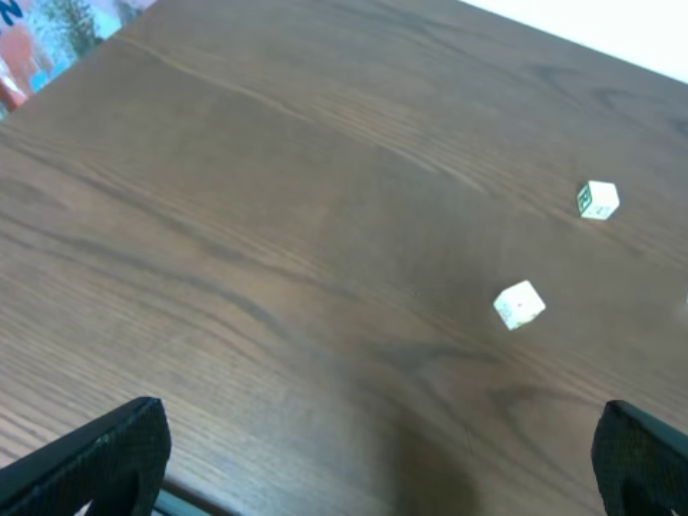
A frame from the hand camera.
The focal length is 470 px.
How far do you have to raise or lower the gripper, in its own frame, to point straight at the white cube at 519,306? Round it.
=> Down: 15 cm
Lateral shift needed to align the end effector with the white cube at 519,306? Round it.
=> Right: 13 cm
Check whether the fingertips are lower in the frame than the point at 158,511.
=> No
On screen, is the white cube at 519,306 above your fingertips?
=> Yes
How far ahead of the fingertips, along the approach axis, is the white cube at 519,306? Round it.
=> 29 cm
